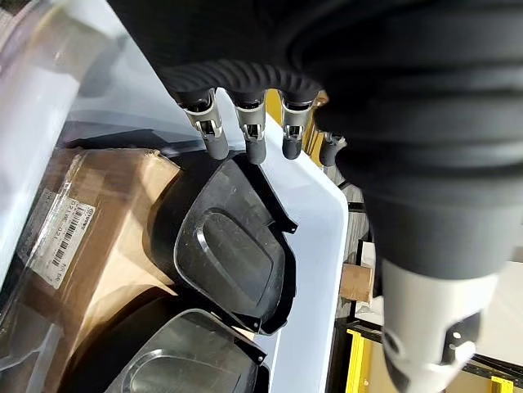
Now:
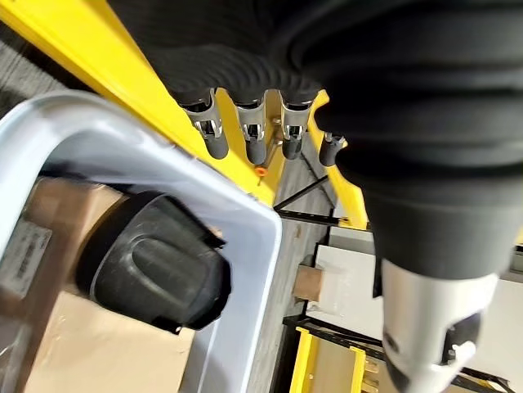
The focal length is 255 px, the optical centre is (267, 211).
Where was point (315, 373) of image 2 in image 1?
[370, 379]
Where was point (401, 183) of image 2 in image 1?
on the gripper
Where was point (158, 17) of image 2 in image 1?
on the gripper
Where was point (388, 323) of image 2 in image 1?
on the gripper
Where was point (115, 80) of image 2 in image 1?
hidden
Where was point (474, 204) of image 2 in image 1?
on the gripper
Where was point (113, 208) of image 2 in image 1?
[183, 174]
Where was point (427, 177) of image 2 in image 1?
on the gripper
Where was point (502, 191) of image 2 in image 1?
on the gripper
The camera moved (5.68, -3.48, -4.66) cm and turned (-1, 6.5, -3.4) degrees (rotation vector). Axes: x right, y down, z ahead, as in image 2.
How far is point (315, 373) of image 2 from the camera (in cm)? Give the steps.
Match in image 1: (370, 379)
Lens distortion: small
Corrected for the turn = (370, 379) rotated by (1, -6.5, 3.4) degrees = (327, 372)
Shift in x = 327 - 315 = 12 px
Pixels from centre = 327 - 267 = 60 px
Depth = (focal length * move right - pixels from centre * move ahead) / shift = (255 * 5.68 - 60 * (-4.66)) / 12 = (1448.4 - (-279.6)) / 12 = 1728 / 12 = 144.0 cm
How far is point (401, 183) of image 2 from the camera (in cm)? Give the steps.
Match in image 1: it moves with the camera, so can't triangulate
Depth by eye ~ 5.2 cm
